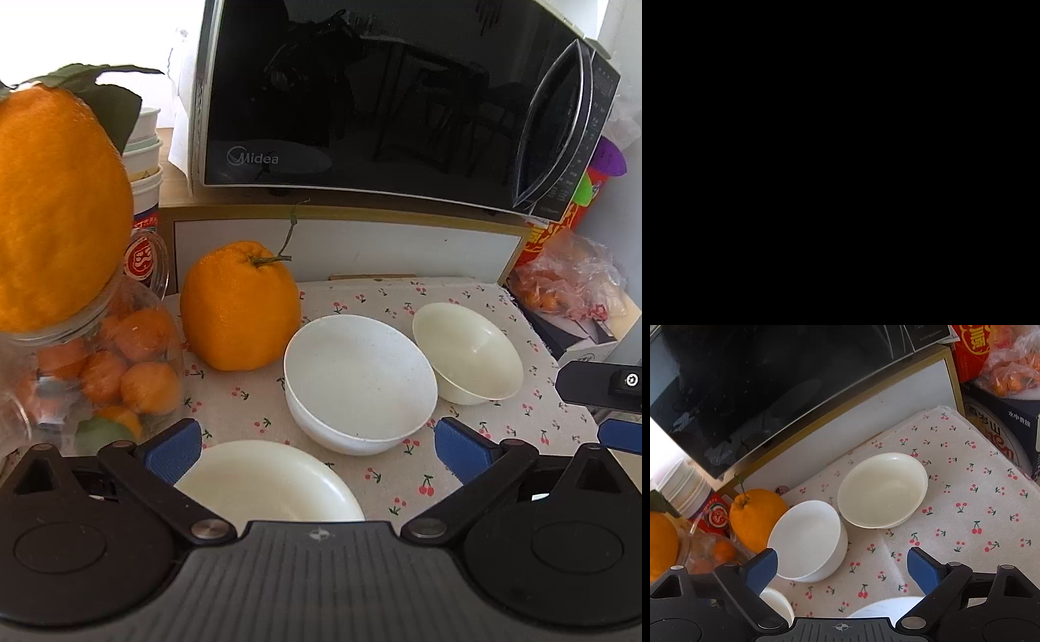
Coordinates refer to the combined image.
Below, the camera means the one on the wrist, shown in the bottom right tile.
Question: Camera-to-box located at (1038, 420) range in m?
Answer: about 0.364 m

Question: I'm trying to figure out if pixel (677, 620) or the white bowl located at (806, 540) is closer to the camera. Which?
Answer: pixel (677, 620)

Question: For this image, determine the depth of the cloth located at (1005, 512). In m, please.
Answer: about 0.231 m

